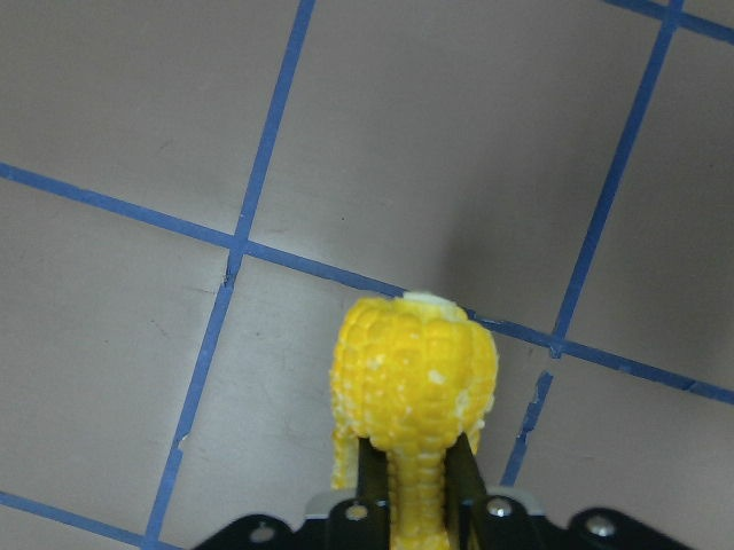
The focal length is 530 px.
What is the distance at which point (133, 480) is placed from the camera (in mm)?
397

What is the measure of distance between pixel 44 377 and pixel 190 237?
0.152 m

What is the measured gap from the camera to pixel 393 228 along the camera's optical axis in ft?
1.238

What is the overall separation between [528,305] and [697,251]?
0.410ft

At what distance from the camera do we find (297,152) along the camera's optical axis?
373 mm

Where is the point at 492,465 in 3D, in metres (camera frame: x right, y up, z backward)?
(0.090, -0.139, -0.392)

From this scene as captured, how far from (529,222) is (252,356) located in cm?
22.0

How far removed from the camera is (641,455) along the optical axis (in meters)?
0.390

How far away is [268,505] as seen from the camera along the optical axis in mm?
398

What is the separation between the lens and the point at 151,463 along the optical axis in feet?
1.299

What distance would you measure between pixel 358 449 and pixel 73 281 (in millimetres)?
320

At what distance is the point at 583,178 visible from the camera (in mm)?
372

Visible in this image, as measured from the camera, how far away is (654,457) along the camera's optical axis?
1.279 ft

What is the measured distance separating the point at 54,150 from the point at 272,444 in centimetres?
26.2

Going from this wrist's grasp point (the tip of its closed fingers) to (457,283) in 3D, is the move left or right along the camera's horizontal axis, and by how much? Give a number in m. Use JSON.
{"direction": "right", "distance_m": 0.050}

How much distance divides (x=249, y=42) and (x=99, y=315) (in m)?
0.222

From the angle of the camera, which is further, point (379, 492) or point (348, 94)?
point (348, 94)

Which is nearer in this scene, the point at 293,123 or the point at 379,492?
the point at 379,492

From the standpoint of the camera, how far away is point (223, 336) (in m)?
0.386

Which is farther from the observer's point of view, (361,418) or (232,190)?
(232,190)

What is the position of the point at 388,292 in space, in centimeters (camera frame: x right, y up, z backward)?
(1.3, -1.1, -38.2)

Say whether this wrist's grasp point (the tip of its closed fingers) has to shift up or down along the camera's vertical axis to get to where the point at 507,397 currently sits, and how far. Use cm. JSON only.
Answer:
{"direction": "down", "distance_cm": 3.0}

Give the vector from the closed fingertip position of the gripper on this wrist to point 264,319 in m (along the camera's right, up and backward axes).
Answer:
(-0.089, 0.027, -0.224)

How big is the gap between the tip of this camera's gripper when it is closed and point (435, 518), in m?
0.021

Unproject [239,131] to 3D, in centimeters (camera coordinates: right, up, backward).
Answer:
(-9.2, 10.2, -37.2)
